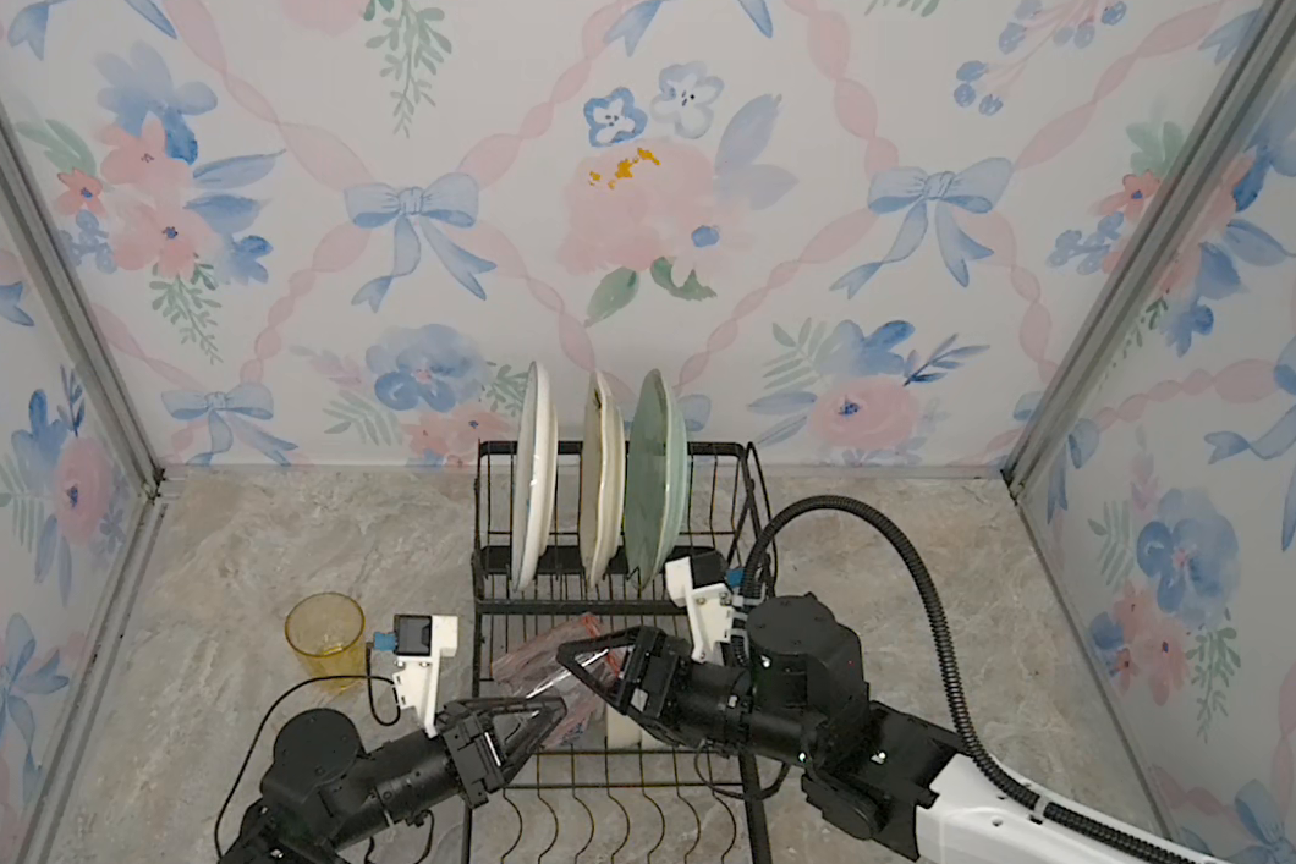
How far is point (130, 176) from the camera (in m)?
0.95
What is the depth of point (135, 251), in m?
1.01
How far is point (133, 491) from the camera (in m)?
1.25
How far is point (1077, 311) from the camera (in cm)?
107.8
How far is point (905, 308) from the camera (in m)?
1.08
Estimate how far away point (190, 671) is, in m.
1.03
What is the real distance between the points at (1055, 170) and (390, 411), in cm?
79.6
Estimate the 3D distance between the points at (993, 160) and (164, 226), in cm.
88.1
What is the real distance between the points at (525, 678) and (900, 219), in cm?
67.4
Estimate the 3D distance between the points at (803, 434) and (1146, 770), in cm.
55.8
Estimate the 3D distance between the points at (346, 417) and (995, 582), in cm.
84.6
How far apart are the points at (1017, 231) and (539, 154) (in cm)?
53.4
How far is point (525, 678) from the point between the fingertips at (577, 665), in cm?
4.4
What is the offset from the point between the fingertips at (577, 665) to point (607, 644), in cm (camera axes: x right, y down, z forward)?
1.9, -2.2, -5.7
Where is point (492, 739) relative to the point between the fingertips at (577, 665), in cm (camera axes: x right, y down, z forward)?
-6.7, 5.0, -6.1
